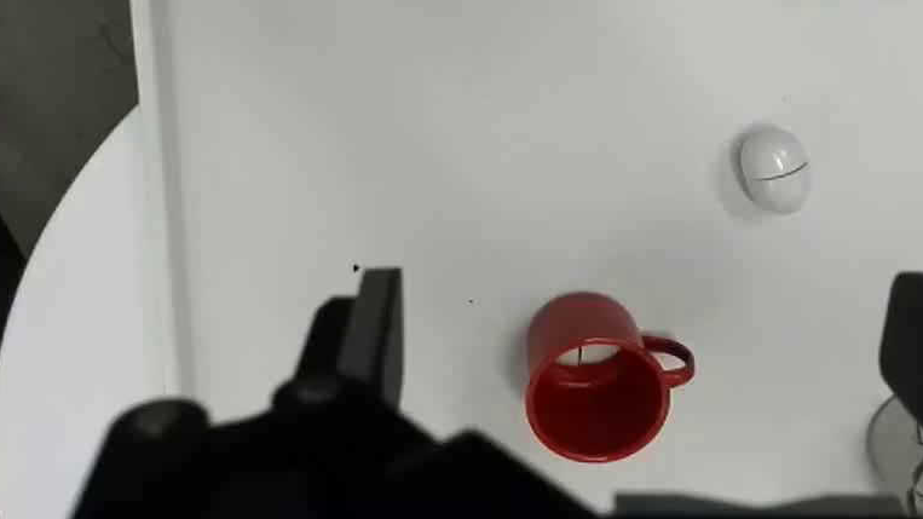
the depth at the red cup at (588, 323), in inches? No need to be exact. 24 inches.
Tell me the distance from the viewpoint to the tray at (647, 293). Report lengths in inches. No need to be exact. 25 inches.
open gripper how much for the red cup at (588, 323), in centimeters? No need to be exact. 11 centimeters.
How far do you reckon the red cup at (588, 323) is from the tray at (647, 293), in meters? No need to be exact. 0.06 meters.
